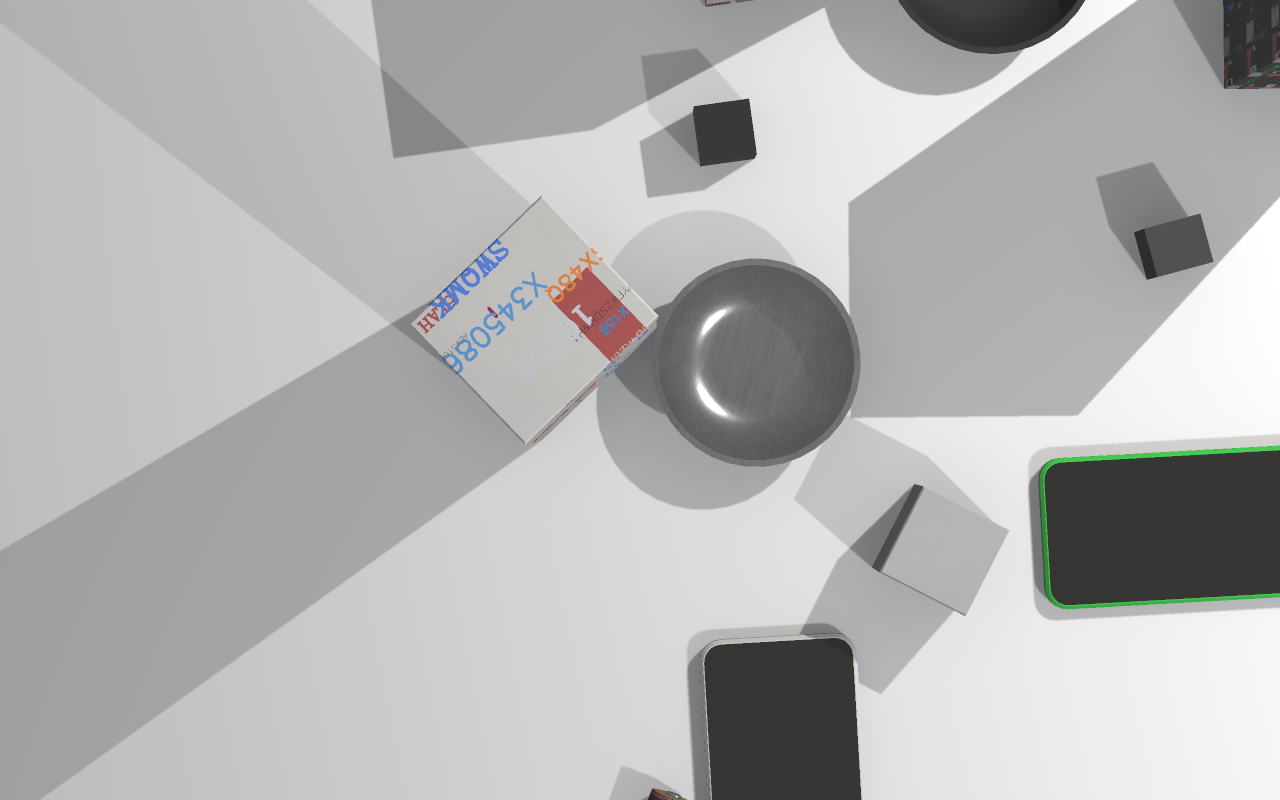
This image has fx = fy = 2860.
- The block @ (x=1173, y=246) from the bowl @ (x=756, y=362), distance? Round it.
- Around 0.2 m
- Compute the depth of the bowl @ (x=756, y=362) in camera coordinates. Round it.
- Around 1.3 m
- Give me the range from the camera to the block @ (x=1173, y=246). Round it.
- Around 1.3 m
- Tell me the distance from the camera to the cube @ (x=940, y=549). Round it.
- Around 1.3 m
